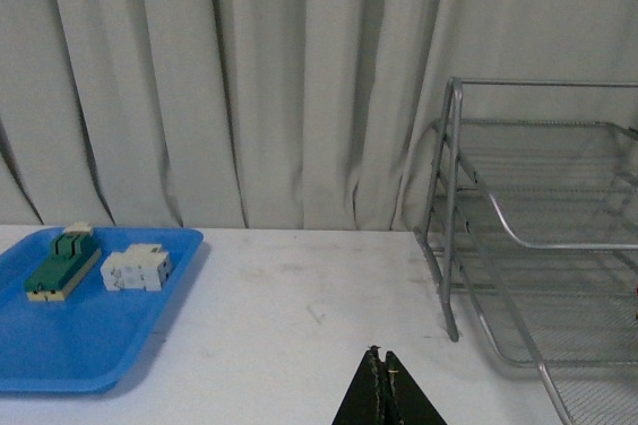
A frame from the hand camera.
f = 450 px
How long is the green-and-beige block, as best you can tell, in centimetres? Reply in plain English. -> 12.3cm, roughly.
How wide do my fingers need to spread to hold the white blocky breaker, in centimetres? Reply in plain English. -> I'd say 8.7cm.
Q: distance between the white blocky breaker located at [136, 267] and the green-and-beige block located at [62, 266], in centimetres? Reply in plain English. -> My estimate is 10.6cm.
